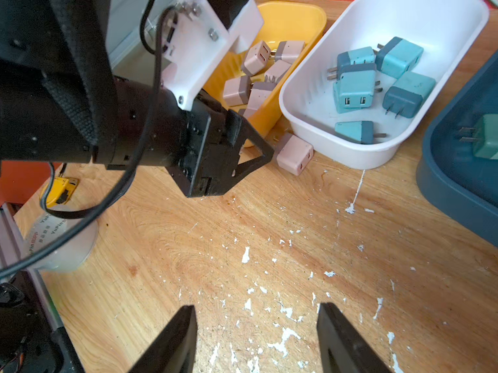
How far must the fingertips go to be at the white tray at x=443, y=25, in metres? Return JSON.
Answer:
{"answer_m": 0.427}
